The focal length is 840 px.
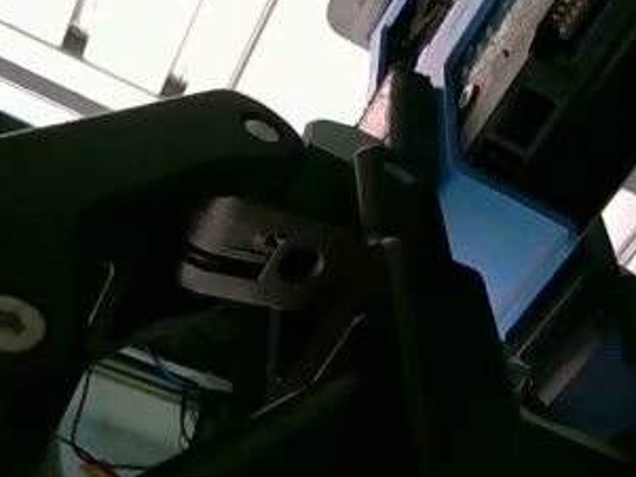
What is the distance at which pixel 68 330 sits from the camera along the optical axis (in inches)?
3.00

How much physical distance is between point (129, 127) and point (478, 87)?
62mm

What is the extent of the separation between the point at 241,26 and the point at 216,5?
0.039 feet

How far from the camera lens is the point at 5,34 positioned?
330 mm

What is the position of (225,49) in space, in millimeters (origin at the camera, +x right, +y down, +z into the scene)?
(-35, -72, 322)

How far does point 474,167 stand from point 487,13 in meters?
0.04

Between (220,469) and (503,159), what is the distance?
7.5cm

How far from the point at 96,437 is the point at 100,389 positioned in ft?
0.35

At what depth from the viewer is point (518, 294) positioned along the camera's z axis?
0.14m

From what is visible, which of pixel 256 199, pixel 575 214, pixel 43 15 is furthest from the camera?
pixel 43 15

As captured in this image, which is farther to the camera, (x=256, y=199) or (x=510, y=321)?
(x=510, y=321)

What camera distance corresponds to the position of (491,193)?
5.01 inches

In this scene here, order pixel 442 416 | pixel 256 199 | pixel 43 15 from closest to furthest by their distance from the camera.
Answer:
pixel 442 416 < pixel 256 199 < pixel 43 15

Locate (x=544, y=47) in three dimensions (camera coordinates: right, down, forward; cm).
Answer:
(3.4, -2.8, 12.1)

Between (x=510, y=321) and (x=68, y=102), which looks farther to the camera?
(x=68, y=102)

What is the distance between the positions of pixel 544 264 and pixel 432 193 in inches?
1.14

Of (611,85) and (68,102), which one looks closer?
(611,85)

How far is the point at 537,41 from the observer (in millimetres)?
121

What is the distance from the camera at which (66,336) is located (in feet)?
0.25

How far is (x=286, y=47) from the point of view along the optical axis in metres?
0.32

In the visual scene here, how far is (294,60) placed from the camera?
321 millimetres

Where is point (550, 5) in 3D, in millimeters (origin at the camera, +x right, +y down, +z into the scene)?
(34, -35, 120)

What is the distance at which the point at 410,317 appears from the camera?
8.7 cm
